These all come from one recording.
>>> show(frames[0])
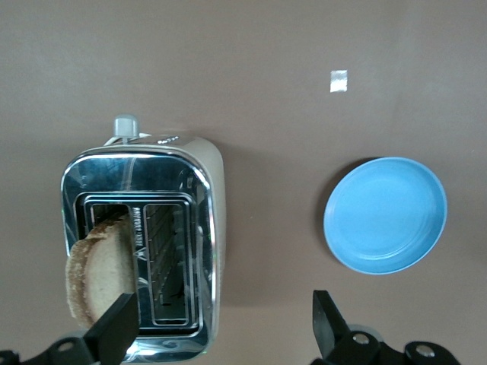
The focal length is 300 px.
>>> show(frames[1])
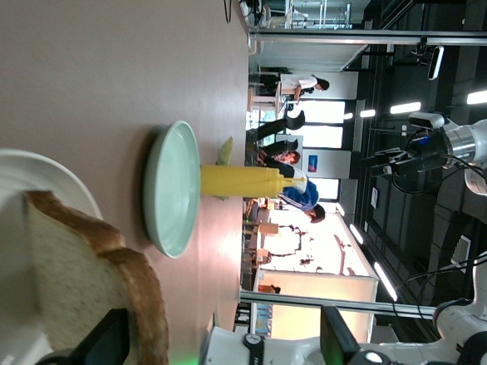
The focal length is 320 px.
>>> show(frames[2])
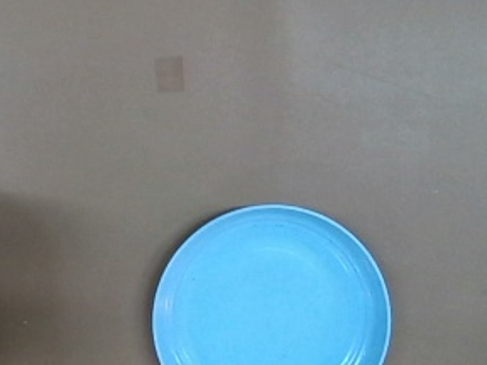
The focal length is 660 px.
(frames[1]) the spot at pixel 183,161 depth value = 52.6 cm
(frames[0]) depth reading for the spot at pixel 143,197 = 28.7 cm
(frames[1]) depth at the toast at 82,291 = 17.3 cm
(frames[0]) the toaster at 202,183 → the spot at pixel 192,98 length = 20.5 cm
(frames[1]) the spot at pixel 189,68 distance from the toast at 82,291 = 48.4 cm
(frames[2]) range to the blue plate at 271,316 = 57.8 cm
